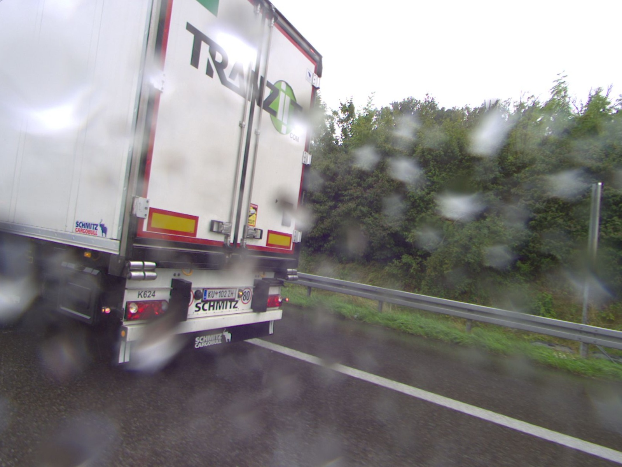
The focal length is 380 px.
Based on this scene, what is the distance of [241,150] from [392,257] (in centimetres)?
1053

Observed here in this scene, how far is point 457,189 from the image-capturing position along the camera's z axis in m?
12.0

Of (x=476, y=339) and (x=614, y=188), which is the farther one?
(x=614, y=188)

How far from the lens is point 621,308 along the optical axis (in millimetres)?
9989

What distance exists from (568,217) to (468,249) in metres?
2.89

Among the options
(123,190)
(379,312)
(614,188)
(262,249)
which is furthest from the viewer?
(614,188)

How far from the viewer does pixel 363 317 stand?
8.87 metres

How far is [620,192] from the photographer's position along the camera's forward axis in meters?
10.2

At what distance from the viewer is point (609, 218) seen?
10.6m

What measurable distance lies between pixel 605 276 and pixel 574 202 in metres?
2.03

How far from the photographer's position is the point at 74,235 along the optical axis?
358 centimetres

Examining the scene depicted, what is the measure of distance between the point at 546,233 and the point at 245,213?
10.2m

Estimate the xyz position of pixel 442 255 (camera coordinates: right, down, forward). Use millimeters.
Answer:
(3788, 609, 11042)

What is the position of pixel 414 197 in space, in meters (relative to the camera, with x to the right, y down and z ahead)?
(3.30, -1.10, 12.30)

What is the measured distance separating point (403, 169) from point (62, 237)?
36.9 ft

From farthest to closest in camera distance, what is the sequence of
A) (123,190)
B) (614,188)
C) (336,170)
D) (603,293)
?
(336,170) → (614,188) → (603,293) → (123,190)

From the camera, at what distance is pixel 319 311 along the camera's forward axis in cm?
937

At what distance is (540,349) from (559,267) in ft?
15.5

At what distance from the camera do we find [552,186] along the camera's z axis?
1094 cm

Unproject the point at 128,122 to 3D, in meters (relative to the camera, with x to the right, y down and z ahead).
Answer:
(-1.50, -0.88, 3.16)

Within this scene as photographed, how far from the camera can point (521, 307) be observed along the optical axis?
10489 millimetres

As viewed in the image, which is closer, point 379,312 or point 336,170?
point 379,312

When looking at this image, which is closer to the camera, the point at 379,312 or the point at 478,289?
the point at 379,312
